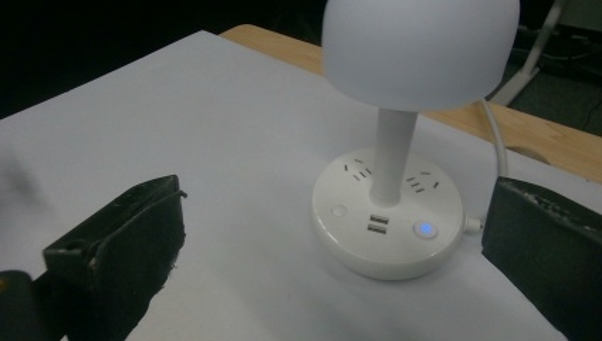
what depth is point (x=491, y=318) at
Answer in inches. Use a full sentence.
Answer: The distance between the lens and point (x=491, y=318) is 8 inches.
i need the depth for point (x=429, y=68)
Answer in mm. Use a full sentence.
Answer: Looking through the camera, point (x=429, y=68) is about 124 millimeters away.
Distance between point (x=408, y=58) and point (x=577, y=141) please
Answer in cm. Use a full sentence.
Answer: The vector from point (x=408, y=58) to point (x=577, y=141) has a length of 33 centimeters.
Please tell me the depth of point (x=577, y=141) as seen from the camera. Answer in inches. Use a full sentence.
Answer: The camera sees point (x=577, y=141) at a depth of 13 inches.
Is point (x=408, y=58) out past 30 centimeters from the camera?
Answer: No.
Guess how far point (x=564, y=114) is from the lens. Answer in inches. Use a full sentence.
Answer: The camera is separated from point (x=564, y=114) by 51 inches.
